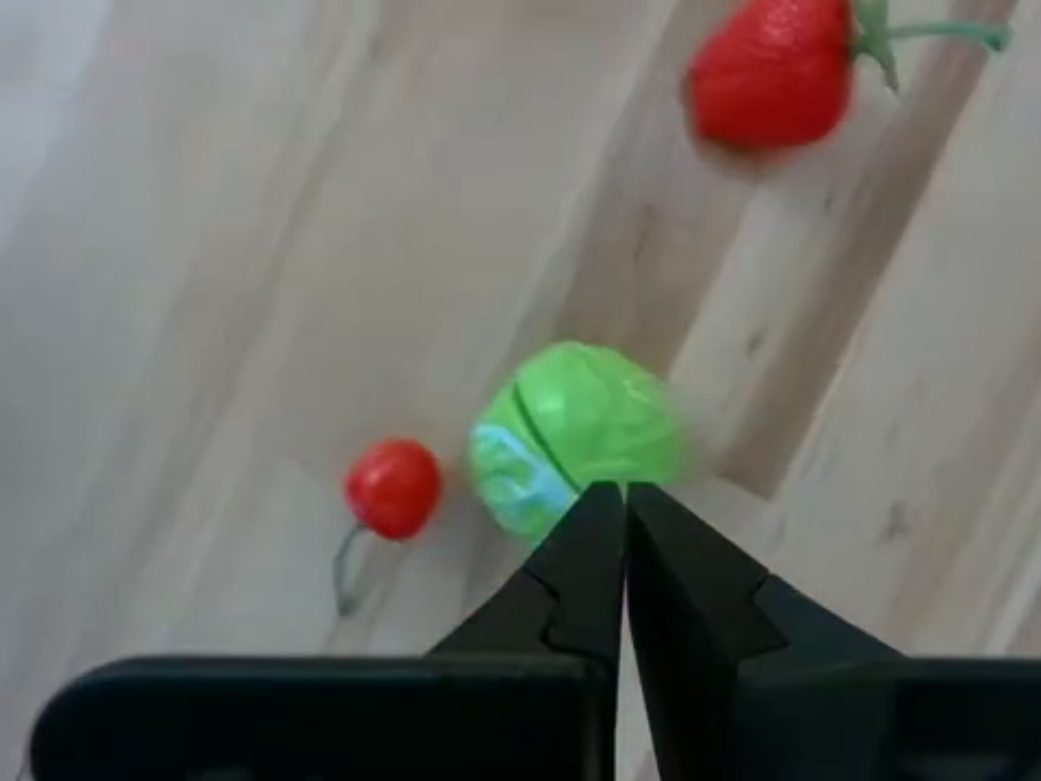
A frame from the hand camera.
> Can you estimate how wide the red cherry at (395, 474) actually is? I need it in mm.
25
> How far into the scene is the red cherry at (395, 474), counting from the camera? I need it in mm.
180
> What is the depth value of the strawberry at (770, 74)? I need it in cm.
16.4
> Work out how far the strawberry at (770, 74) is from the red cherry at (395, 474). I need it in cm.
13.3
